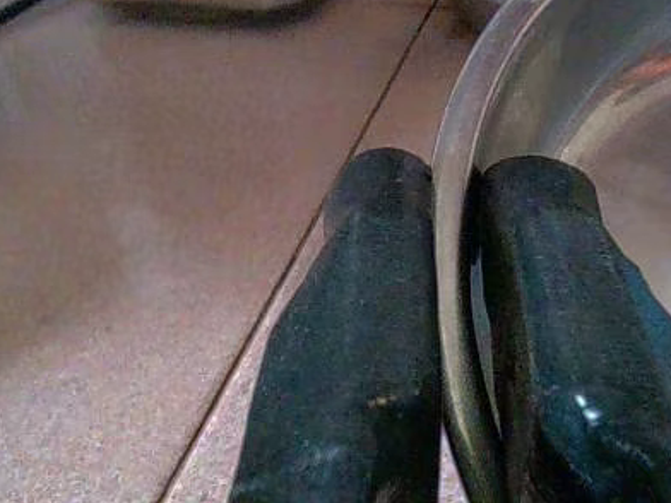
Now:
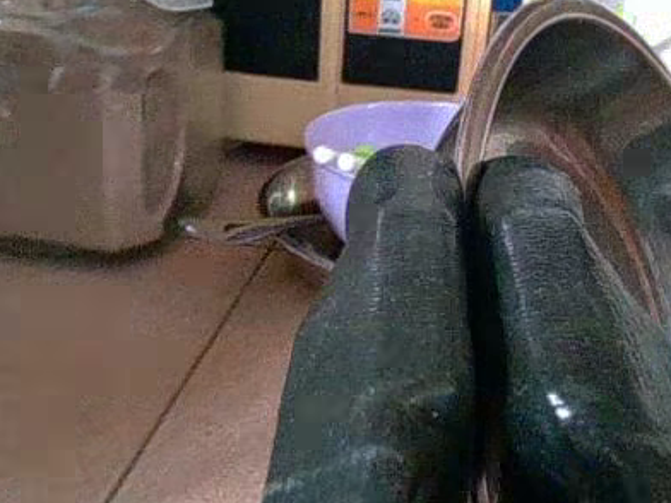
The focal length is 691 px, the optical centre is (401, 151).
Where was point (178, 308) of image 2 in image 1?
[342, 65]
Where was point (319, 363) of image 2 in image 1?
on the gripper
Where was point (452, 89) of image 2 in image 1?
out of view
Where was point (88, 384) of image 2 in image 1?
[258, 135]
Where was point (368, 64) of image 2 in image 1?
out of view
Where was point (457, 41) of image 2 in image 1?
out of view
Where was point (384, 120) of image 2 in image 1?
out of view
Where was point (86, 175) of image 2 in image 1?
out of view
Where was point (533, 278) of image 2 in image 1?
on the gripper
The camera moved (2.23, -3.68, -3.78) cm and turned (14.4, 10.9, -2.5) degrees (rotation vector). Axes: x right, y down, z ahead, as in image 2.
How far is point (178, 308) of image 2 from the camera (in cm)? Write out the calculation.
Same point in image 1: (342, 65)
Lens distortion: small
With the camera's turn undone = (342, 65) rotated by (-14.4, -10.9, 2.5) degrees = (205, 235)
Parallax in y = 235 − 308 = -73 px
Pixels from centre = 235 − 151 = 84 px
Depth = (focal length × move down − pixels from centre × move ahead) ÷ parallax = (691 × (-3.68) − 84 × (-3.78)) ÷ (-73) = (-2542.88 − (-317.52)) ÷ (-73) = -2225.36 ÷ (-73) = 30.5 cm
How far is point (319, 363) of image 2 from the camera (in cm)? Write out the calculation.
Same point in image 1: it moves with the camera, so can't triangulate
Depth ≈ 6.0 cm
